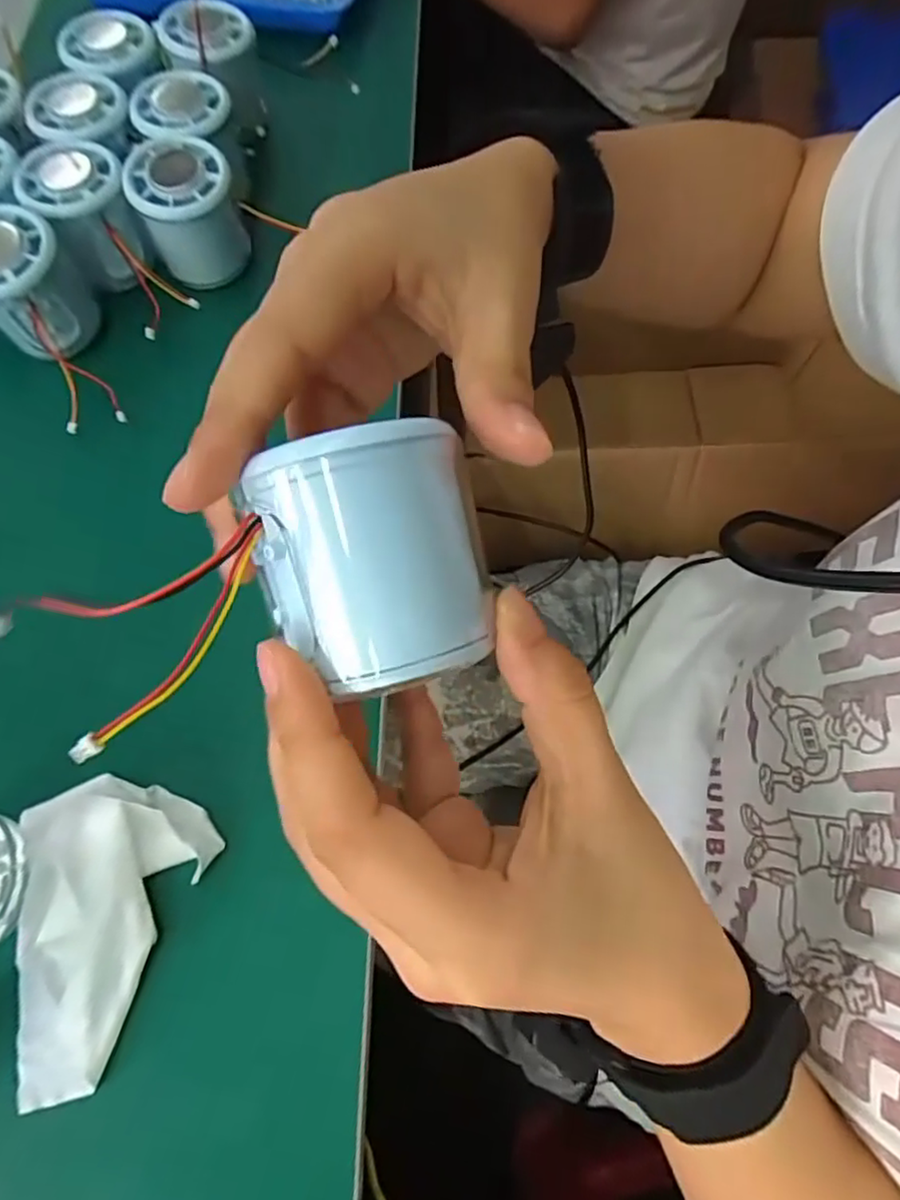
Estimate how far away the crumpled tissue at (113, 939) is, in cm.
26.3
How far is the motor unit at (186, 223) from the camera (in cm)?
37.9
